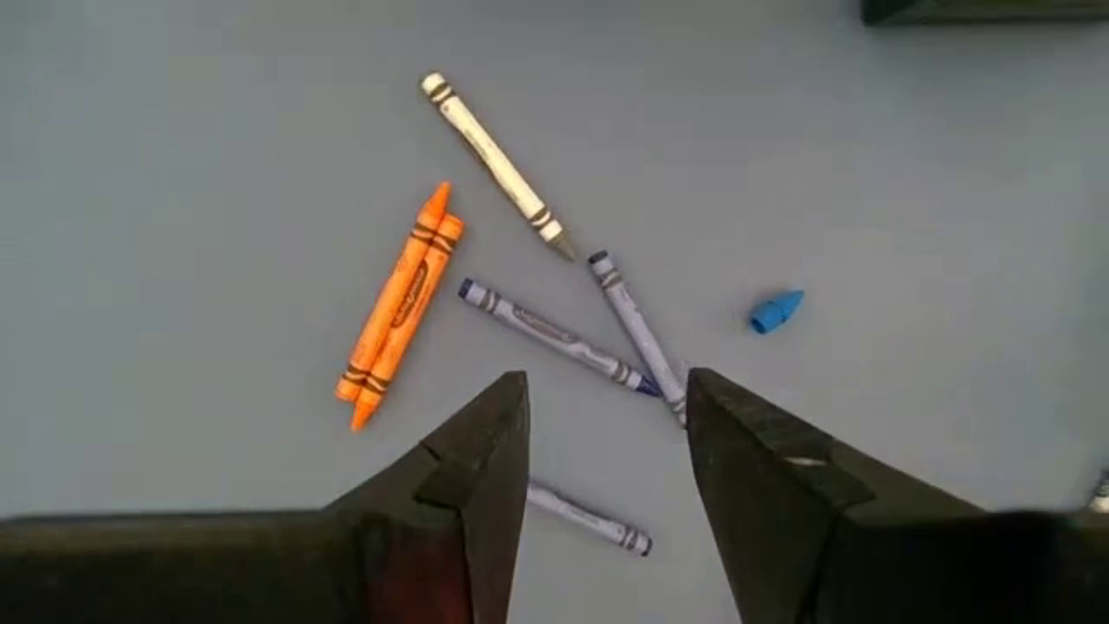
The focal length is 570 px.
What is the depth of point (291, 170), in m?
0.216
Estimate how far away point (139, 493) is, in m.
0.218
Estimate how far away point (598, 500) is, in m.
0.237
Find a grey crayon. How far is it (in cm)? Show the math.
Pixel: (482, 297)
Endpoints: (462, 287), (659, 393)
Size in the image = √((659 - 462)² + (393 - 287)²) = 224 px
Actual size ≈ 9.1 cm
Distance = focal length × actual size / size in the image = 570 × 9.1 / 224 = 23.2 cm
